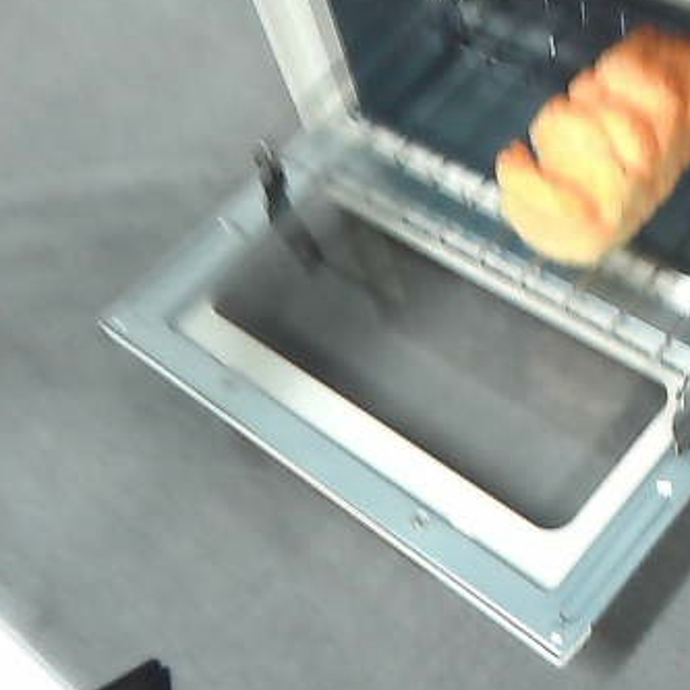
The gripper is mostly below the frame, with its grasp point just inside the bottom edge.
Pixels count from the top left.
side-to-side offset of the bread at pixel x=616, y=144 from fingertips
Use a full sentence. The lateral offset of the bread at pixel x=616, y=144 from the gripper fingertips is 6.1 cm to the right.
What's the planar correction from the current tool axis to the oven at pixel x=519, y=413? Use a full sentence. The sideways and vertical offset from the gripper's axis to the oven at pixel x=519, y=413 is 2.9 cm to the right and 7.1 cm down.
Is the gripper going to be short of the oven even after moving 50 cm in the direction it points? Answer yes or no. no
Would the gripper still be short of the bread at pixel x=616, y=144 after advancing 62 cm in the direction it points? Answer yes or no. no
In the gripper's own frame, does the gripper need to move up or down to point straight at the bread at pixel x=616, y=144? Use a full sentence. In the end effector's frame, pointing straight at the bread at pixel x=616, y=144 requires the gripper to move up.
